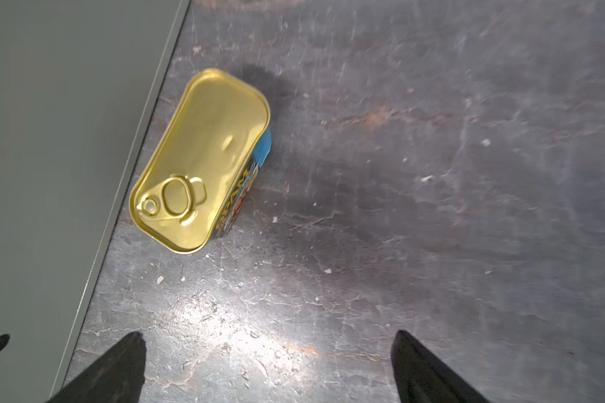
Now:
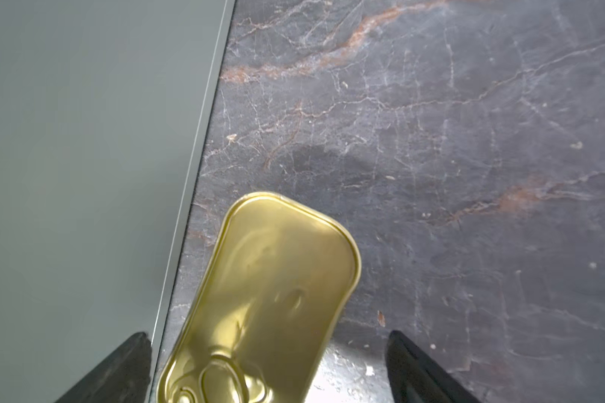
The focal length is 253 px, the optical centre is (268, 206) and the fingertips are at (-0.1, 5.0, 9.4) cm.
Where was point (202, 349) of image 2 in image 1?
[164, 172]
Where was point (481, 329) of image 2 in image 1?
[343, 194]
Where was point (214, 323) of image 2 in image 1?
[174, 155]
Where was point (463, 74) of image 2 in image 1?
[359, 34]
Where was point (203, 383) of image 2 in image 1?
[164, 193]
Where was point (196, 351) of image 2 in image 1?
[160, 174]
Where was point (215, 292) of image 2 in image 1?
[176, 135]
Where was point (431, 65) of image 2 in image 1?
[342, 24]
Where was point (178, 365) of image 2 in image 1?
[145, 183]
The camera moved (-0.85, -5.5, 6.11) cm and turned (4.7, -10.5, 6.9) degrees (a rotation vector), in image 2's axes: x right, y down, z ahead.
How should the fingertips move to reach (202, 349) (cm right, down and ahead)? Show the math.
Match in image 1: (164, 172)
Lens distortion: small, but non-square pixels can throw off triangulation
Depth by eye ≈ 10.2 cm
Right of the camera ≈ -2.7 cm
Down from the camera ≈ 5.4 cm
Offset = (right, down, depth) - fingertips = (-2.7, 5.4, 10.2) - (-0.1, 5.0, 9.4) = (-2.6, 0.4, 0.8) cm
Between the fingers? maybe
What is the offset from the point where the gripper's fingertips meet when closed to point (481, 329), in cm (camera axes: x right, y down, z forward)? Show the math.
Match in image 1: (343, 194)
Lens distortion: small
Without the rotation = (343, 194) rotated by (-4.7, 10.5, -6.9) degrees = (396, 202)
Parallax in y = 202 - 329 = -127 px
Pixels from centre = 202 - 206 = -4 px
Depth = (focal length · move down - pixels from centre · move ahead) / parallax = (253 · (-5.5) - (-4) · 6.11) / (-127) = (-1391.5 - (-24.44)) / (-127) = -1367.06 / (-127) = 10.8 cm
Right of the camera ≈ 9.1 cm
Down from the camera ≈ 5.0 cm
Offset = (right, down, depth) - fingertips = (9.1, 5.0, 10.8) - (-0.1, 5.0, 9.4) = (9.2, 0.0, 1.4) cm
Between the fingers? no
